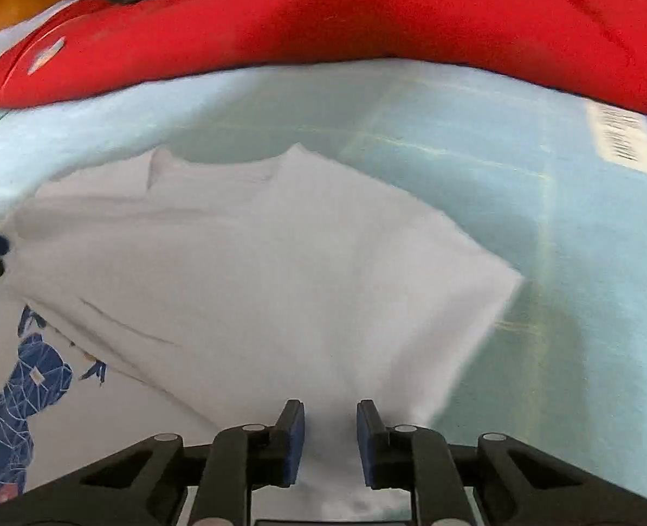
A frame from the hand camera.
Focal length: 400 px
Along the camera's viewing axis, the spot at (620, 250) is 211 millimetres out.
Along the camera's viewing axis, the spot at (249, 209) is 260 millimetres out.
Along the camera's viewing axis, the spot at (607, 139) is 303 millimetres out.
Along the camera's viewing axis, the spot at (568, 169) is 273 millimetres out.
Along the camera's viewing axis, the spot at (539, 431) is 146 millimetres out.
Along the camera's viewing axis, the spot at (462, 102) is 356 millimetres out.
